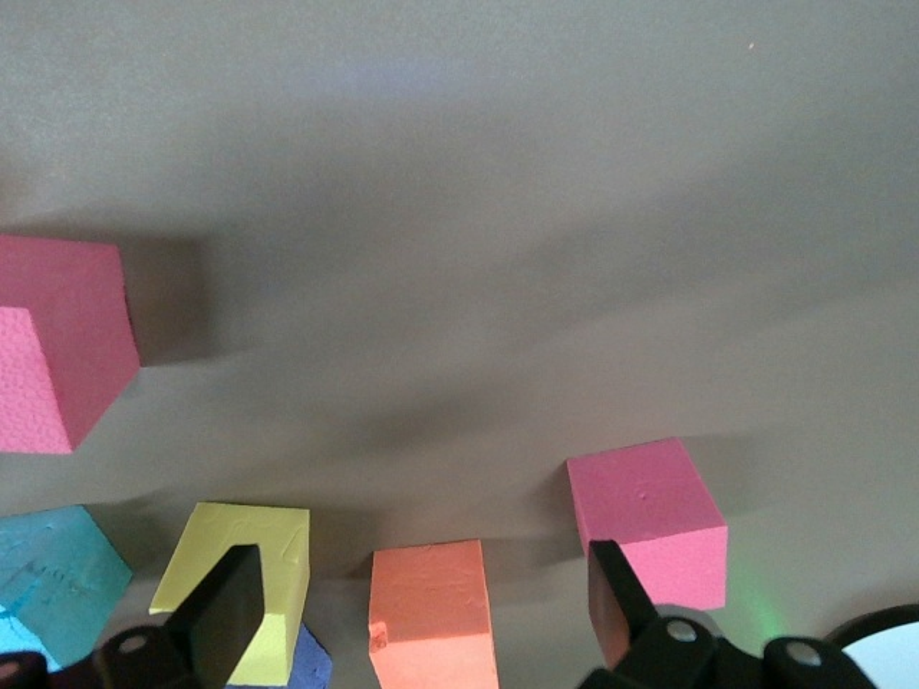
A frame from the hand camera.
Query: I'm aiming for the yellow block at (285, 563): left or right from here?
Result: left
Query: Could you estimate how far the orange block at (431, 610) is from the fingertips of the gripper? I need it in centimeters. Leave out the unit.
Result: 14.3
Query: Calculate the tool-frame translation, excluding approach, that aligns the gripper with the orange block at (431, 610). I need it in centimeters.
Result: 0.4 left; 9.0 down
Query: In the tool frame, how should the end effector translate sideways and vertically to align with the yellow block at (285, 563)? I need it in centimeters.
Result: 7.6 left; 6.0 down
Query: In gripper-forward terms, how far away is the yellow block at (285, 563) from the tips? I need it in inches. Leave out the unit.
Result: 4.1
